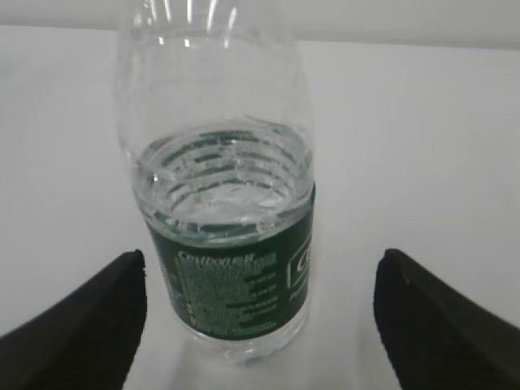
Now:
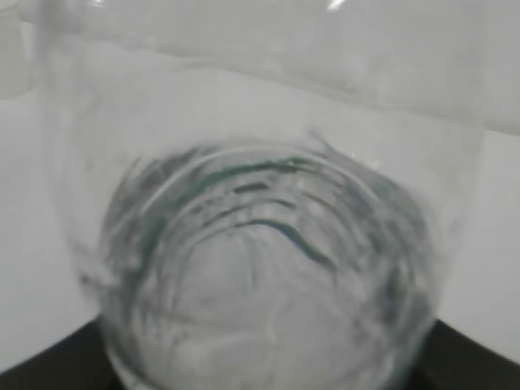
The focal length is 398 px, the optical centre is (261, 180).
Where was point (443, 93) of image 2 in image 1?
[359, 16]
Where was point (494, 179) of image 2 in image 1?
[414, 87]
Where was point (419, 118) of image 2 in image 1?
[340, 44]
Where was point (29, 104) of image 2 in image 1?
out of view
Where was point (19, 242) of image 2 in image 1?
out of view
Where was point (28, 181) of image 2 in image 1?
out of view
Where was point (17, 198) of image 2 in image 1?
out of view
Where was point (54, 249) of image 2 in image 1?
out of view
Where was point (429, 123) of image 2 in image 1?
[350, 48]
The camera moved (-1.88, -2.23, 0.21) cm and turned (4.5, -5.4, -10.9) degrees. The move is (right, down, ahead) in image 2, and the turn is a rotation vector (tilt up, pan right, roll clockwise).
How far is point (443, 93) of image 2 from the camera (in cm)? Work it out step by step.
Match in image 1: (359, 16)
Lens distortion: small
With the camera's turn undone = (359, 16) rotated by (-4.5, 5.4, 10.9) degrees = (423, 72)
Shift in y = 72 − 93 = -21 px
Pixels from centre = 72 − 180 = -108 px
Depth = (focal length × move down − pixels from centre × move ahead) ÷ shift = (398 × (-2.23) − (-108) × 0.21) ÷ (-21) = (-887.54 − (-22.68)) ÷ (-21) = -864.86 ÷ (-21) = 41.2 cm
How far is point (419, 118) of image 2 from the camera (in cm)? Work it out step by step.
Match in image 1: (340, 44)
Lens distortion: small
With the camera's turn undone = (340, 44) rotated by (-4.5, 5.4, 10.9) degrees = (399, 96)
Shift in y = 96 − 118 = -22 px
Pixels from centre = 96 − 180 = -84 px
Depth = (focal length × move down − pixels from centre × move ahead) ÷ shift = (398 × (-2.23) − (-84) × 0.21) ÷ (-22) = (-887.54 − (-17.64)) ÷ (-22) = -869.9 ÷ (-22) = 39.5 cm
